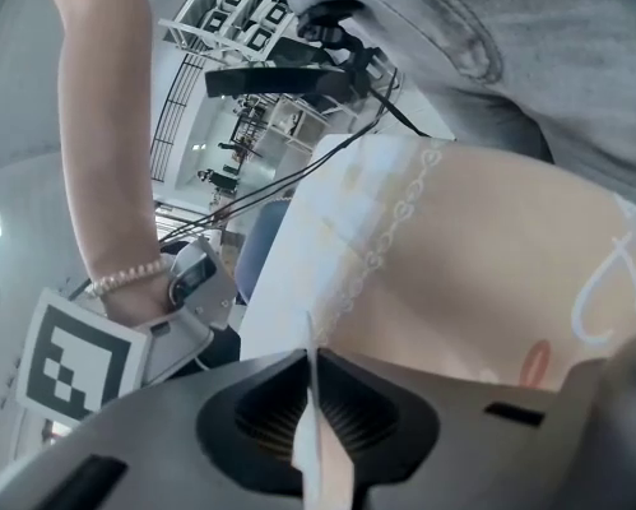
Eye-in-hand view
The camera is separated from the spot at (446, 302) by 11.6 cm.
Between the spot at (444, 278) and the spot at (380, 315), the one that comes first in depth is the spot at (444, 278).
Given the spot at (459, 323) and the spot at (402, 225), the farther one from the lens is the spot at (402, 225).
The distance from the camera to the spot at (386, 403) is 5.5 cm.
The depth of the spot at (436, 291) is 12.4 cm.
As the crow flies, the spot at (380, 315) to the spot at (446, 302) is 6.1 cm.
